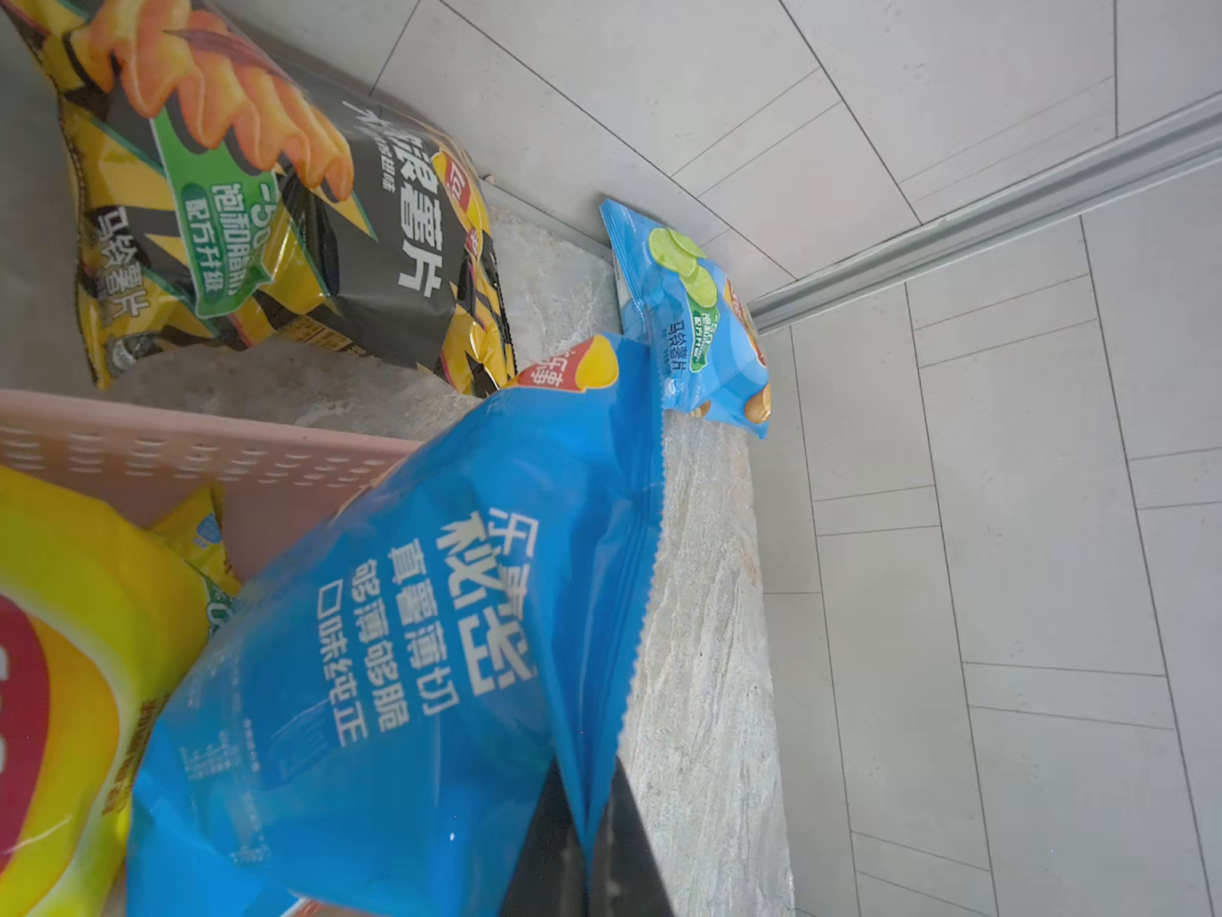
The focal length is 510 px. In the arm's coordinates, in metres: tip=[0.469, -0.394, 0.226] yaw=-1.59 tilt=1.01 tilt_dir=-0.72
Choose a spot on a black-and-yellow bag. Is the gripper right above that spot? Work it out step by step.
Black-and-yellow bag: pixel (321, 237)
Going straight down, the gripper lands at: (276, 674)
Error right in the picture ≈ -0.025 m, ignoring height (the point only appears right of the landing spot because of the viewpoint)
Error up in the picture ≈ 0.157 m
Picture right, in the arm's axes = (cos(yaw), sin(yaw)) = (cos(-1.59), sin(-1.59)) = (-0.019, -1.000)
Picture up, in the arm's axes = (-sin(yaw), cos(yaw)) = (1.000, -0.019)
Move = error right × picture right + error up × picture up = -0.025 × (-0.019, -1.000) + 0.157 × (1.000, -0.019) = (0.157, 0.022) m
Target = tip + move = (0.469, -0.394) + (0.157, 0.022) = (0.626, -0.372) m
Length of the move = √(0.157² + 0.022²) = 0.159 m
Lined up (within 0.02 m)? 0.159 ≥ 0.02, so no
